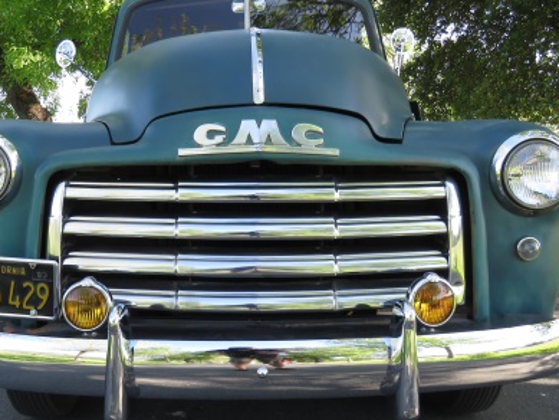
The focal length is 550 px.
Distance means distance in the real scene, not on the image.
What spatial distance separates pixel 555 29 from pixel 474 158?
21.2ft

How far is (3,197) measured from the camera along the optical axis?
6.20 feet

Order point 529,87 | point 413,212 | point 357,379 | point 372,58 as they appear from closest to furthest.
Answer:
point 357,379, point 413,212, point 372,58, point 529,87

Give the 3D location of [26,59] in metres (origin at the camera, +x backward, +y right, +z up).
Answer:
(-7.82, -3.71, 2.20)

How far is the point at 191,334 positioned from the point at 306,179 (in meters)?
0.65

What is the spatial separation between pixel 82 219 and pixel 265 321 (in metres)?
0.72

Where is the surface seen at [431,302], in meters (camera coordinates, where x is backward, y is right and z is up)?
(-1.89, 0.50, -0.31)

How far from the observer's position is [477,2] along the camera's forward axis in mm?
8391

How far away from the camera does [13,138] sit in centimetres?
191

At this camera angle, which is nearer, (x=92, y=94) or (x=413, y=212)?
(x=413, y=212)

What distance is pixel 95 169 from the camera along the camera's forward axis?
1901 mm

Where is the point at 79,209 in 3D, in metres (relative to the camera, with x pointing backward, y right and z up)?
(-1.92, -0.71, 0.00)

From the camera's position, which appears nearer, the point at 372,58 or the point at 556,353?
the point at 556,353

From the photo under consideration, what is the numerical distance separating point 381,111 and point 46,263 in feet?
4.69

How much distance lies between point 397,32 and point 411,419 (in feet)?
8.89

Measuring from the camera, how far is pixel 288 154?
187 cm

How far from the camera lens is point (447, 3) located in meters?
8.44

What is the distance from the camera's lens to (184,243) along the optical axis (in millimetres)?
1937

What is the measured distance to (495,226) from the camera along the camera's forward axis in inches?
81.7

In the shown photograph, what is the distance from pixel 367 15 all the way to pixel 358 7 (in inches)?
3.3

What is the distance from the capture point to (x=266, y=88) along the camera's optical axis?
2174 millimetres

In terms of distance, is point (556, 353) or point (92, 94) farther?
point (92, 94)

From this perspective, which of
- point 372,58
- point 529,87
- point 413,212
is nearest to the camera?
point 413,212
